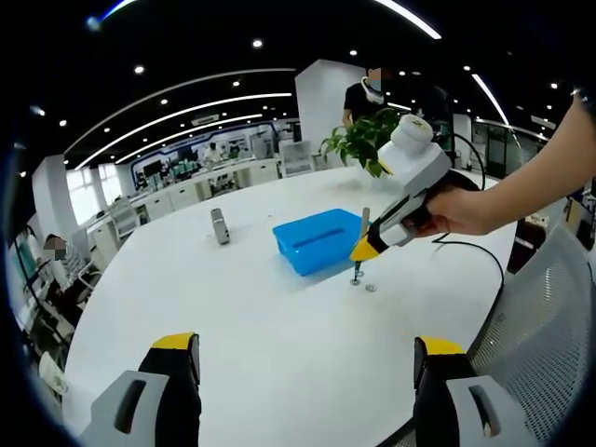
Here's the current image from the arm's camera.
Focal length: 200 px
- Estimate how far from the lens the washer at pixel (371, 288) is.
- ~11.3 inches
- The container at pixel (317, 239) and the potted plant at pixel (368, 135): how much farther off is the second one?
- ~6.8 inches
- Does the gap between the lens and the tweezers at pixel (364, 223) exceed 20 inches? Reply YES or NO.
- NO
